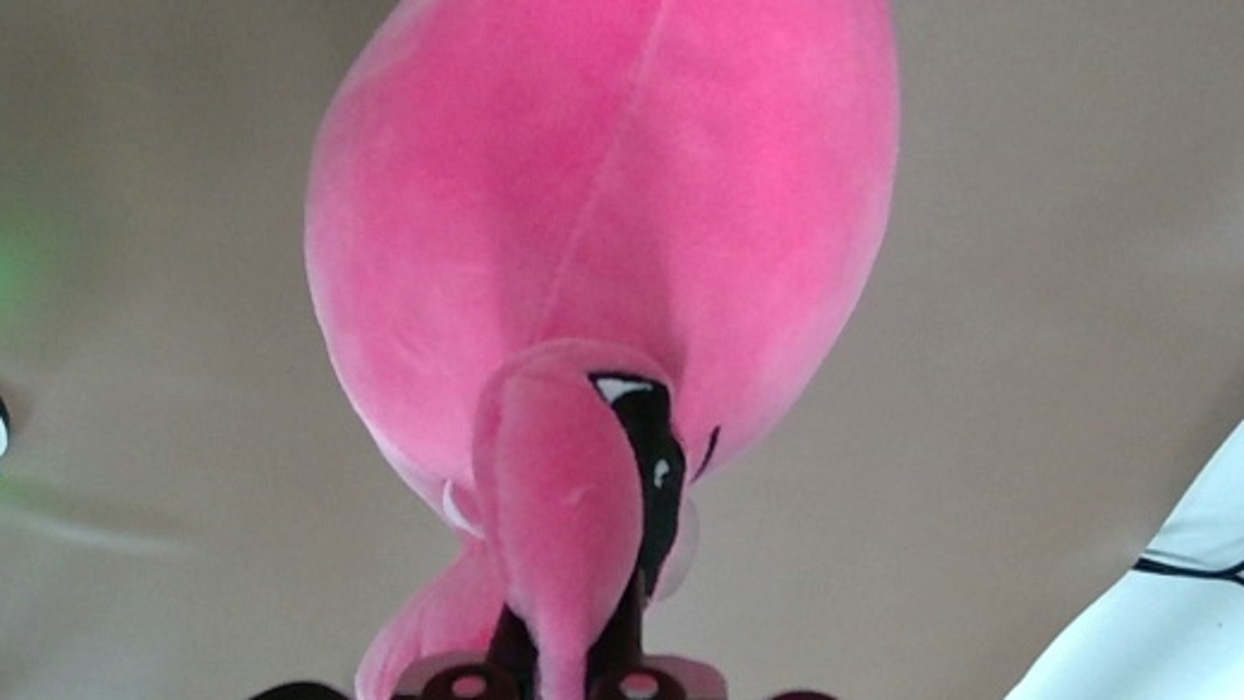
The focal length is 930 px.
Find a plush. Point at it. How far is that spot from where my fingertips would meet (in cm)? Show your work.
Where the fingertips would meet: at (577, 658), depth: about 16.4 cm
Plush: at (605, 171), depth: about 17.4 cm
Ahead = object depth - fingertip depth = 17.4 - 16.4 = 1.0 cm
Right of the fingertips: about 0.5 cm
Down from the fingertips: about -8.8 cm
Straight-line distance = sqrt(ahead^2 + right^2 + down^2) = sqrt(1.0^2 + 0.5^2 + (-8.8)^2) = 8.9 cm
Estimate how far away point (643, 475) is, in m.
0.149
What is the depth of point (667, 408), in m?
0.162
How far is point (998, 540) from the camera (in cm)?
76.4
